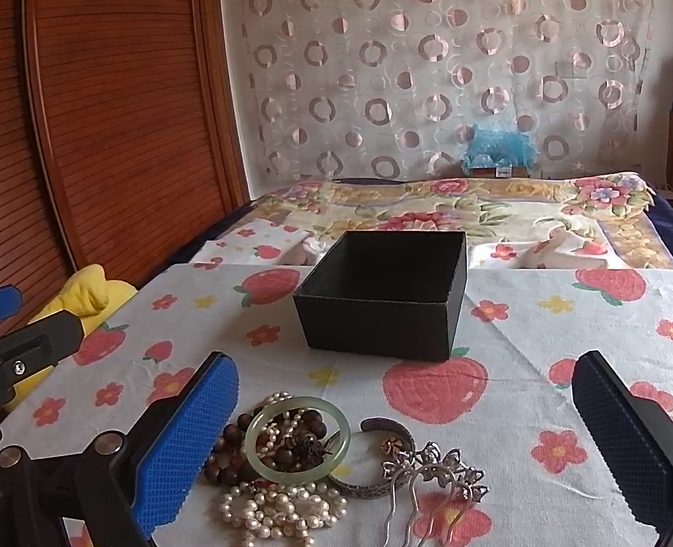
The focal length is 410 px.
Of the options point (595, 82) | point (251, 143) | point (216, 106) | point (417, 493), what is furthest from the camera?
point (251, 143)

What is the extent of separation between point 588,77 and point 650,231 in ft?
3.78

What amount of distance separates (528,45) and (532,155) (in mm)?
586

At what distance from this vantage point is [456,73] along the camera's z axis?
6.101 feet

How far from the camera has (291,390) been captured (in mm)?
322

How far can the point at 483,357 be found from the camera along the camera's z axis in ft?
1.02

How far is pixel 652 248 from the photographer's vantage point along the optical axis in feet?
2.79

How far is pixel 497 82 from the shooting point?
5.974ft

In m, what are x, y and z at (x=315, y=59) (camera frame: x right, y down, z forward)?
(-0.149, -1.159, 2.041)

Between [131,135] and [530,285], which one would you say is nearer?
[530,285]

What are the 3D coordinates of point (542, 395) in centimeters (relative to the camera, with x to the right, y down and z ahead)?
(14.5, 9.1, 26.1)

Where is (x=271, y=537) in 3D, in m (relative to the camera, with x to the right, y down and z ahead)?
(-0.046, 0.157, 0.208)

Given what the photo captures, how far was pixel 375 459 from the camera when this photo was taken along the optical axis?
250 mm

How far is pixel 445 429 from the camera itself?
25.9 centimetres

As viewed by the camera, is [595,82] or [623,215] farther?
[595,82]

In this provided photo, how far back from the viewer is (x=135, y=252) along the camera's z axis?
1.09m

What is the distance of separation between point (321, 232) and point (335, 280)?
35.55 inches

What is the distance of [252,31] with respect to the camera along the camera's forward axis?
2.06m

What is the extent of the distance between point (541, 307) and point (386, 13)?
199.9 cm

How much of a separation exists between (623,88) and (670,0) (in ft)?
2.01

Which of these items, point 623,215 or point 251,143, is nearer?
point 623,215

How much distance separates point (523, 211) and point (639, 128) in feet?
3.90

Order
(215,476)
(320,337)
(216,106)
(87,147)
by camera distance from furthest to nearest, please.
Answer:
(216,106), (87,147), (320,337), (215,476)
